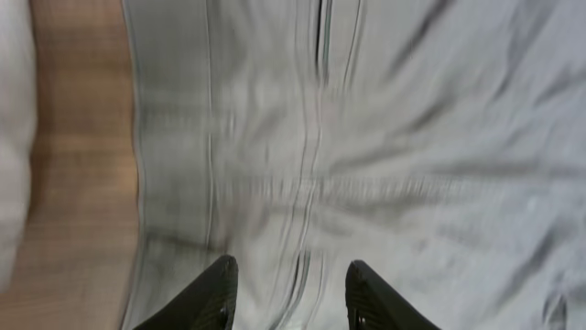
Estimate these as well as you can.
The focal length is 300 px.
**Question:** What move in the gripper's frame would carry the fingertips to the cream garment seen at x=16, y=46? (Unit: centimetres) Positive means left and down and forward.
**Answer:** (11.1, -6.3, 5.7)

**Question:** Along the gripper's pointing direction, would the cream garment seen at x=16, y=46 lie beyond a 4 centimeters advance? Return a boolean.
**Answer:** True

